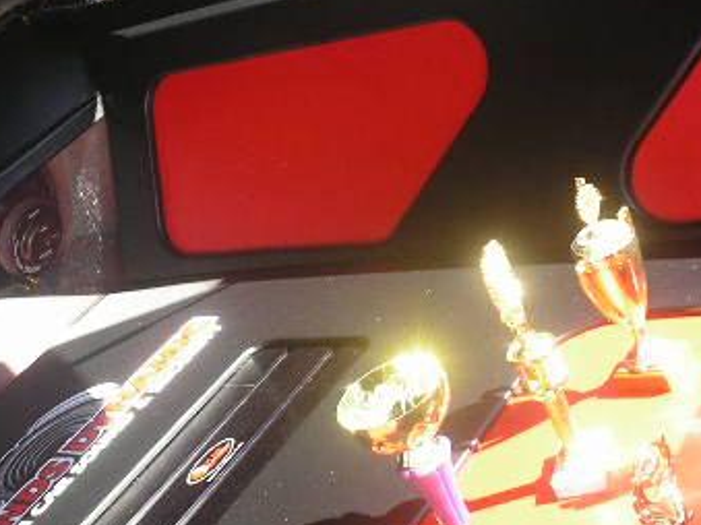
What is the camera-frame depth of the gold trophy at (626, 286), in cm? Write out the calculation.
Edges: (587, 180), (635, 393)
True span across the line of sight ≈ 24.7 cm
Span in pixels = √((635 - 587)² + (393 - 180)²) = 218 px
Focal length ≈ 1450 px
Depth = focal length · true span / span in pixels = 1450 · 24.7 / 218 = 164.3 cm
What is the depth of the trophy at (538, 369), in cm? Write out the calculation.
Edges: (493, 239), (593, 495)
True span across the line of sight ≈ 28.6 cm
Span in pixels = √((593 - 493)² + (495 - 239)²) = 275 px
Depth = focal length · true span / span in pixels = 1450 · 28.6 / 275 = 150.8 cm
